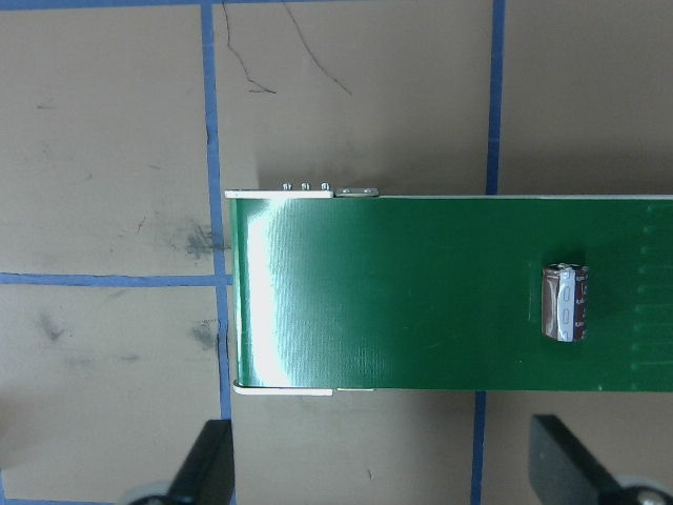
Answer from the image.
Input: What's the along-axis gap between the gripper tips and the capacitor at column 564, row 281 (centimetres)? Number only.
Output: 18.7
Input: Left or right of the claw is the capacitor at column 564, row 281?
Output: right
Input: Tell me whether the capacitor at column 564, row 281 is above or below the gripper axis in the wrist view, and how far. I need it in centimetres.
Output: 1.9 up
